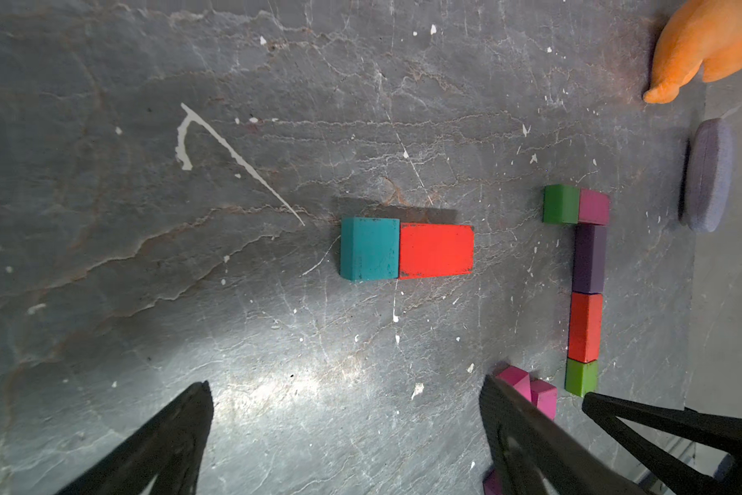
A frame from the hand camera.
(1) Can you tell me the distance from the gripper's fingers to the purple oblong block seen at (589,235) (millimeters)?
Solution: ~291 millimeters.
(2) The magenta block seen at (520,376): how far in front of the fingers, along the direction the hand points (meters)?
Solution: ~0.089 meters.
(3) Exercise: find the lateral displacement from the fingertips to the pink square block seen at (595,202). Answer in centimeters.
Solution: 23.1 centimeters right.
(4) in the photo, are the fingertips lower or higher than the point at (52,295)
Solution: Lower.
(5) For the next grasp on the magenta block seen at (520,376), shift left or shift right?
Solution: Right.
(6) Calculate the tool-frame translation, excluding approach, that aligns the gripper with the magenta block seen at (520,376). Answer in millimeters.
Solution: 135 millimeters right, then 99 millimeters down.
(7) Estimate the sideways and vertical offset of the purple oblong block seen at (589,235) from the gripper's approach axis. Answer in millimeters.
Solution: 229 millimeters right, then 27 millimeters down.
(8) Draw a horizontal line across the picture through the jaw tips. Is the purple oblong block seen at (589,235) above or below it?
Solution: Above.
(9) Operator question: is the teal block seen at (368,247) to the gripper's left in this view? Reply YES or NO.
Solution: NO.
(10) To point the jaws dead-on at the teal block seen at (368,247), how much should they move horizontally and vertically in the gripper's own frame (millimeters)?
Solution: 11 millimeters right, then 20 millimeters up.
